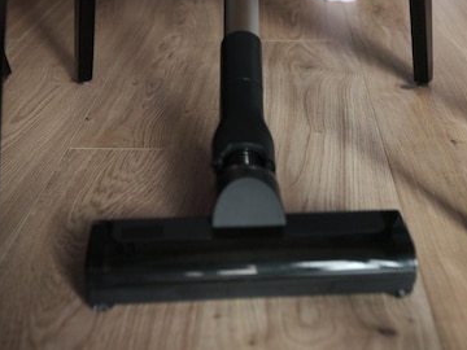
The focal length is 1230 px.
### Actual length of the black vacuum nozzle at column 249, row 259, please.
28 centimetres

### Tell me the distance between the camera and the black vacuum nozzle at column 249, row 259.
106 centimetres

